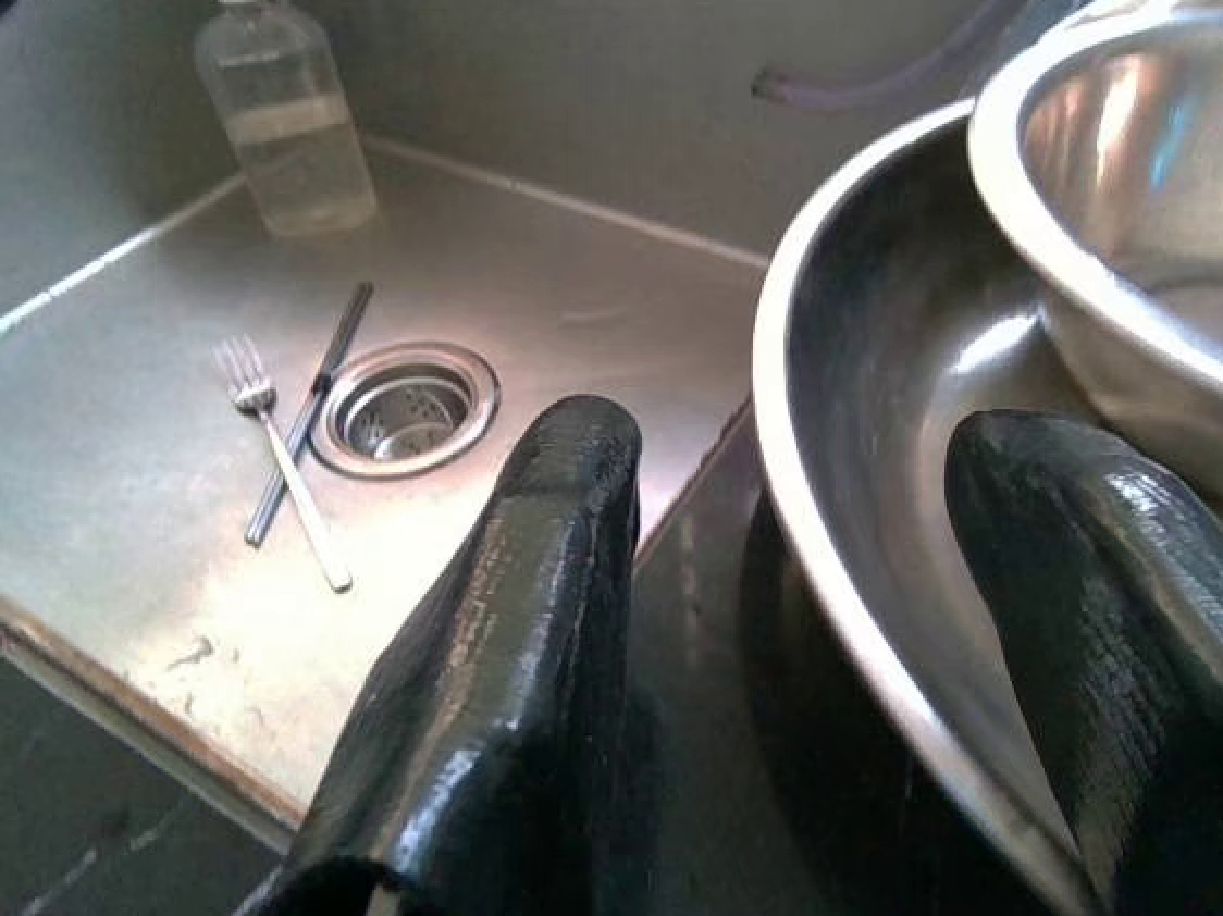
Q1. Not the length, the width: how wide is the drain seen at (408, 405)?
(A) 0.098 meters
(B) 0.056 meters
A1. A

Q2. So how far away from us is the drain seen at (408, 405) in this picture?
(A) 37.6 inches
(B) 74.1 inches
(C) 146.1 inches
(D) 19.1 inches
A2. D

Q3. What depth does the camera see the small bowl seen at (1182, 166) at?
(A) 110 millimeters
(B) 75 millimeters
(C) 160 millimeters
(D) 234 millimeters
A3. C

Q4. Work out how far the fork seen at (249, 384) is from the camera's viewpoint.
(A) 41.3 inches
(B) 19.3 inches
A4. B

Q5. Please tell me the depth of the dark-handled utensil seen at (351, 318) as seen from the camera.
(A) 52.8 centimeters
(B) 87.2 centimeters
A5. A

